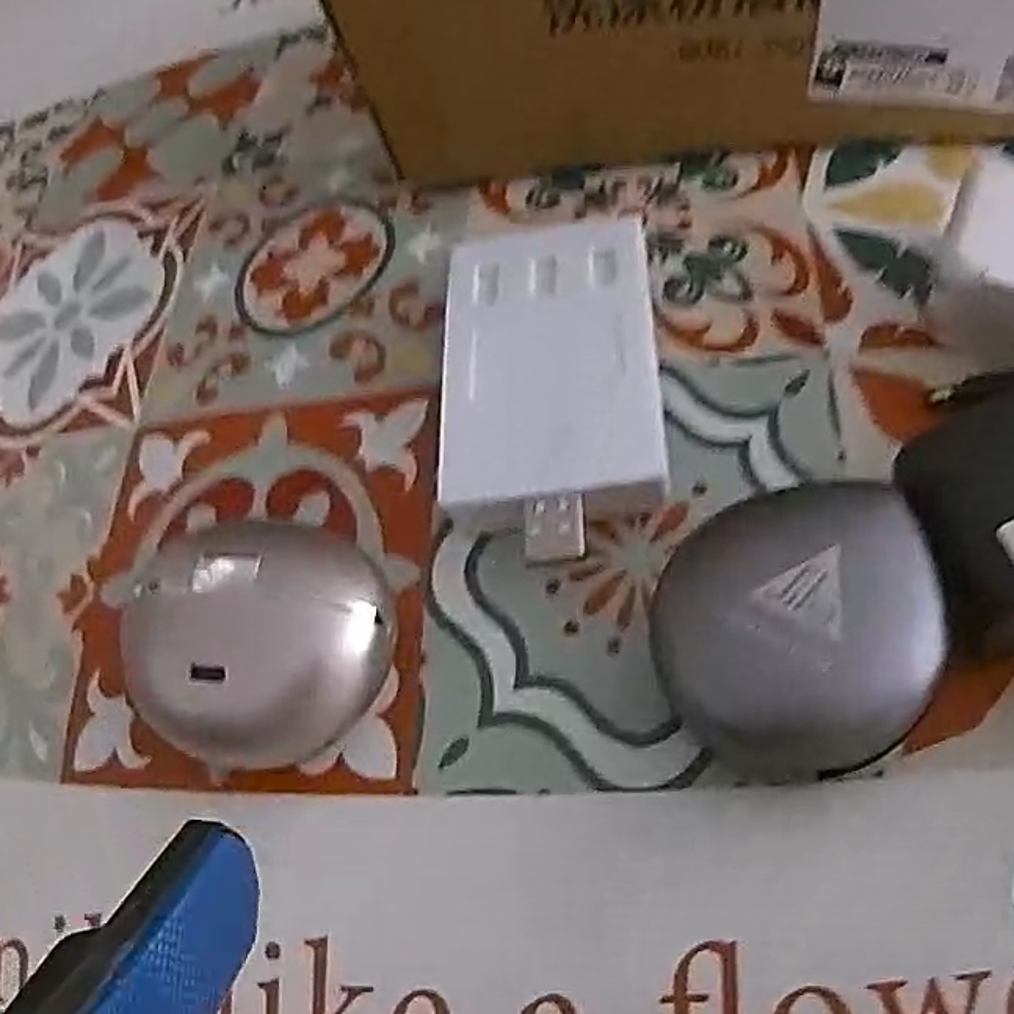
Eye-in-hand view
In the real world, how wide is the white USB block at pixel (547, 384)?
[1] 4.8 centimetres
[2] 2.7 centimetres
[1]
